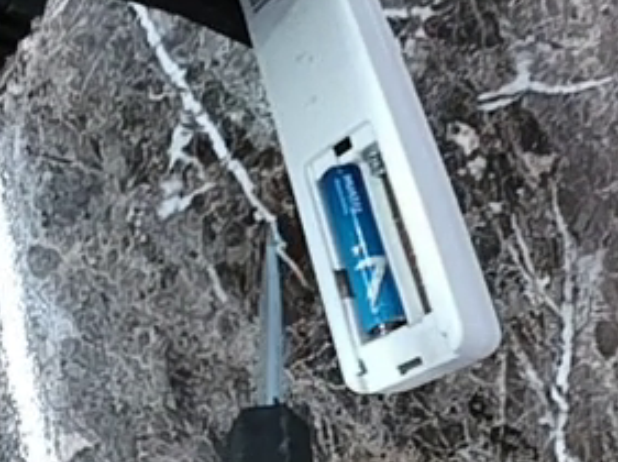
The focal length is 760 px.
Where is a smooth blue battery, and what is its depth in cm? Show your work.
Location: (379, 309)
Endpoints: (337, 165), (386, 332)
Apparent span = √((386 - 337)² + (332 - 165)²) = 174 px
Physical span ≈ 4.4 cm
Depth = focal length × physical span / apparent span = 760 × 4.4 / 174 = 19.2 cm
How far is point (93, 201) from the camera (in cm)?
34.2
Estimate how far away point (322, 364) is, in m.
0.318
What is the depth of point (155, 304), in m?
0.329
